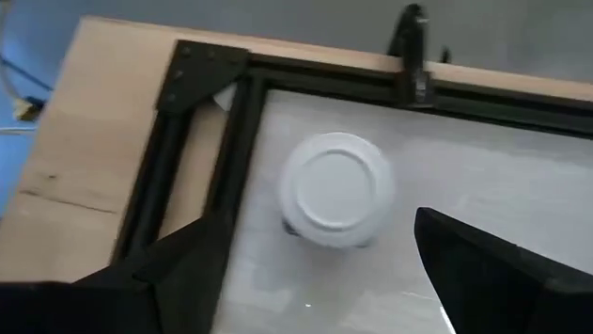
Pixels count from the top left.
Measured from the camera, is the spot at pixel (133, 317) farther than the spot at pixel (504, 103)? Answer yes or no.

no

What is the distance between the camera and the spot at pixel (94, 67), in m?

0.27 metres

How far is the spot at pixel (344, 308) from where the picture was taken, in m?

0.20 metres

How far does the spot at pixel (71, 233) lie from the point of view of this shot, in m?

0.23 metres

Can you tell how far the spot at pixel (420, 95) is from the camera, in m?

0.21 metres

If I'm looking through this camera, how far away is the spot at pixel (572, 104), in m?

0.21 metres

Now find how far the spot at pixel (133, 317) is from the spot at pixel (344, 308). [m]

0.18 metres

